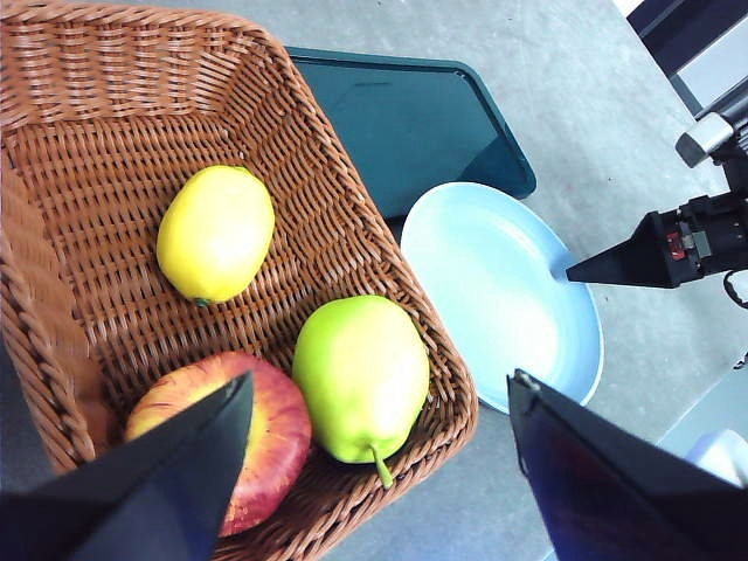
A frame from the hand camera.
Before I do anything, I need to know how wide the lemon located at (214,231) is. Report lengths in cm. 5 centimeters wide.
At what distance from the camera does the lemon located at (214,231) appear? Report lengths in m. It's roughly 0.26 meters from the lens.
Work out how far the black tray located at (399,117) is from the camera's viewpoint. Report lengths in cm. It's about 47 centimeters away.
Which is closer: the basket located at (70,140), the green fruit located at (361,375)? It's the green fruit.
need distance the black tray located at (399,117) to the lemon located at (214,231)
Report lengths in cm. It comes to 26 centimeters.
